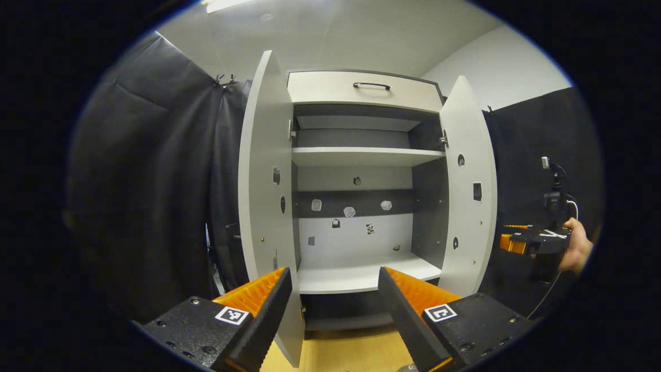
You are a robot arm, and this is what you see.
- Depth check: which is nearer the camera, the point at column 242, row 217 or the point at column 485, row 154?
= point at column 242, row 217
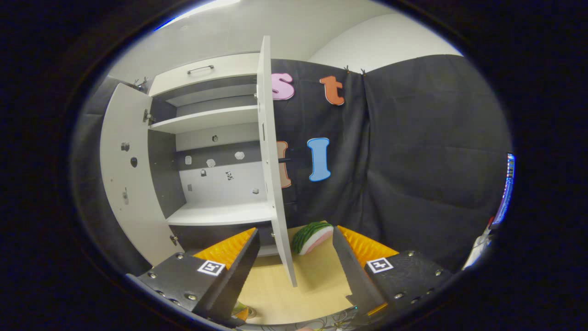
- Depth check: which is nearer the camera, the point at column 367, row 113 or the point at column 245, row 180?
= point at column 245, row 180
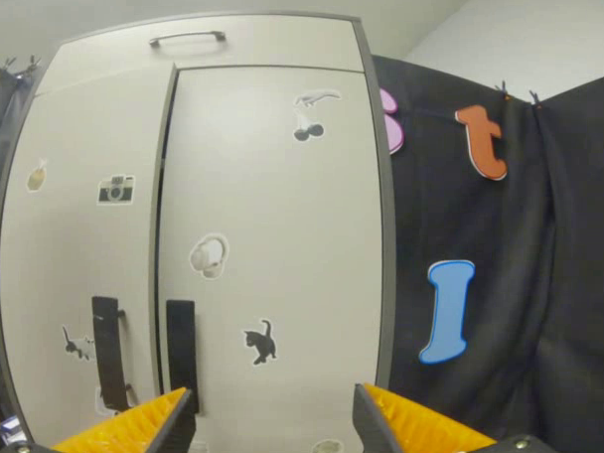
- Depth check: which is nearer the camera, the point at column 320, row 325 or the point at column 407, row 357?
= point at column 320, row 325
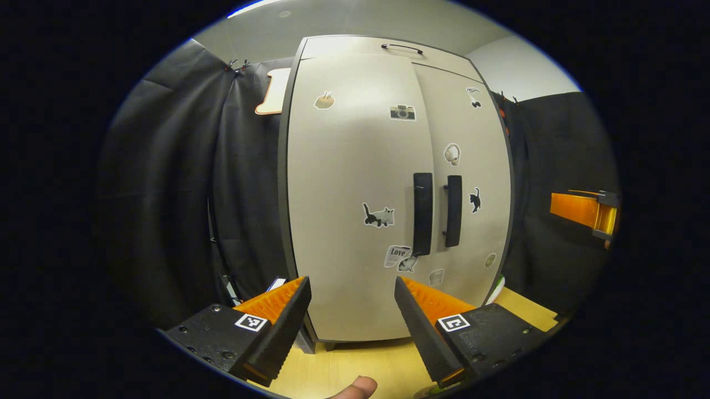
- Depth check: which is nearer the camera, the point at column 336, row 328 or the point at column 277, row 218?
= point at column 336, row 328
